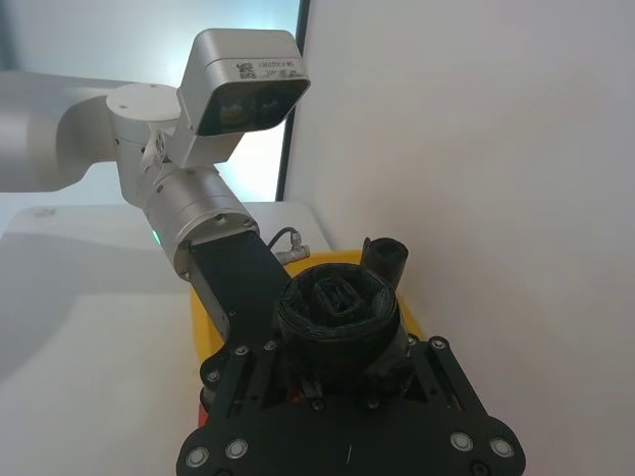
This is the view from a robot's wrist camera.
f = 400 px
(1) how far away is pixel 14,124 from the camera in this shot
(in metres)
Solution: 0.260
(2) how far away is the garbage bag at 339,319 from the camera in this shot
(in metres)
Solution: 0.133
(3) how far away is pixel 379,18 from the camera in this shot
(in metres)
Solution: 0.520
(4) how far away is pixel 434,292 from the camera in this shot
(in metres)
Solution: 0.433
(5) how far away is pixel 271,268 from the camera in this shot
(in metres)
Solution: 0.223
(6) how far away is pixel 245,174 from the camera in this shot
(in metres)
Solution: 1.012
